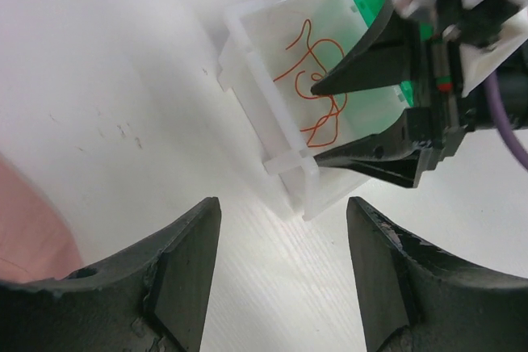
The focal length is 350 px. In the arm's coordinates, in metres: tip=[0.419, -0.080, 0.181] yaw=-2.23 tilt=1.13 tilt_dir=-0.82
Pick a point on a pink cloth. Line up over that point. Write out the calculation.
Pink cloth: pixel (4, 234)
Spot straight below the gripper: (219, 220)
Gap right in the picture ≈ -0.148 m
Gap up in the picture ≈ -0.012 m
Picture right, in the arm's axes = (cos(yaw), sin(yaw)) = (cos(-2.23), sin(-2.23)) = (-0.612, -0.790)
Picture up, in the arm's axes = (-sin(yaw), cos(yaw)) = (0.790, -0.612)
Move = gap right · picture right + gap up · picture up = -0.148 · (-0.612, -0.790) + (-0.012) · (0.790, -0.612) = (0.081, 0.124) m
Target = tip + move = (0.419, -0.080) + (0.081, 0.124) = (0.500, 0.044) m
Length of the move = √(0.081² + 0.124²) = 0.148 m
Lined up before moving (within 0.02 m)? 0.148 ≥ 0.02, so no
